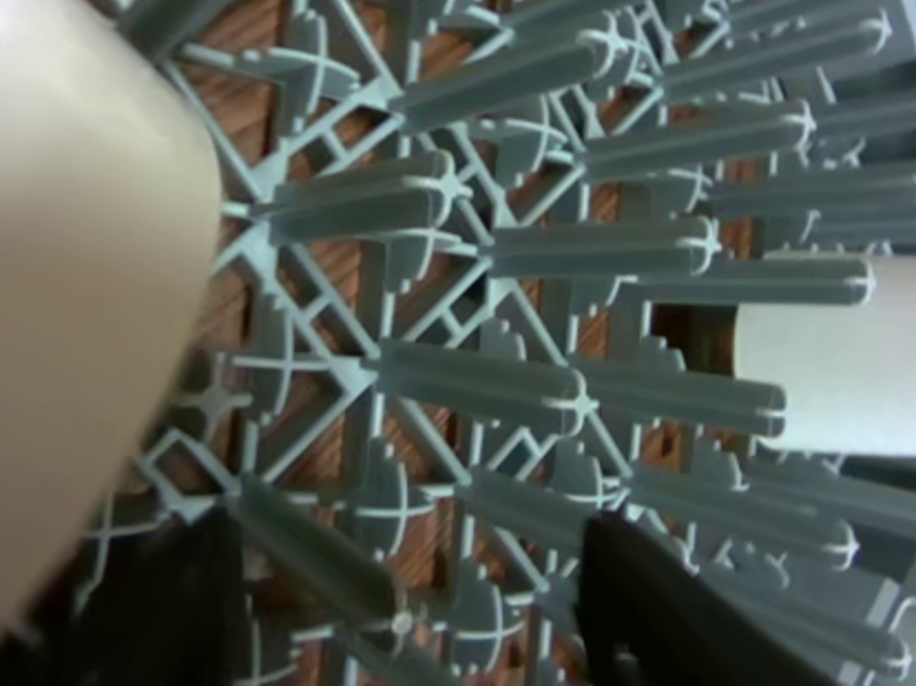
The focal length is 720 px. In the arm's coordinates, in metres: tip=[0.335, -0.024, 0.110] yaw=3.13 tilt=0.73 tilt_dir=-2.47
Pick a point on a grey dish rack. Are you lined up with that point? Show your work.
Grey dish rack: pixel (549, 242)
Going straight down, the gripper lands at: (179, 427)
Error right in the picture ~ 0.094 m
Error up in the picture ~ 0.048 m
Picture right, in the arm's axes = (cos(yaw), sin(yaw)) = (cos(3.13), sin(3.13)) = (-1.000, 0.012)
Picture up, in the arm's axes = (-sin(yaw), cos(yaw)) = (-0.012, -1.000)
Move = error right * picture right + error up * picture up = 0.094 * (-1.000, 0.012) + 0.048 * (-0.012, -1.000) = (-0.095, -0.047) m
Goal = tip + move = (0.335, -0.024) + (-0.095, -0.047) = (0.240, -0.071) m
Distance to move = sqrt((-0.095)**2 + (-0.047)**2) = 0.106 m
Lined up (within 0.02 m)? 0.106 >= 0.02, so no
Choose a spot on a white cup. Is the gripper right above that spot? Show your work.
White cup: pixel (906, 368)
Going straight down, the gripper lands at: (179, 427)
Error right in the picture ~ 0.196 m
Error up in the picture ~ 0.010 m
Picture right, in the arm's axes = (cos(yaw), sin(yaw)) = (cos(3.13), sin(3.13)) = (-1.000, 0.012)
Picture up, in the arm's axes = (-sin(yaw), cos(yaw)) = (-0.012, -1.000)
Move = error right * picture right + error up * picture up = 0.196 * (-1.000, 0.012) + 0.010 * (-0.012, -1.000) = (-0.196, -0.008) m
Goal = tip + move = (0.335, -0.024) + (-0.196, -0.008) = (0.139, -0.032) m
Distance to move = sqrt((-0.196)**2 + (-0.008)**2) = 0.196 m
Lined up (within 0.02 m)? 0.196 >= 0.02, so no
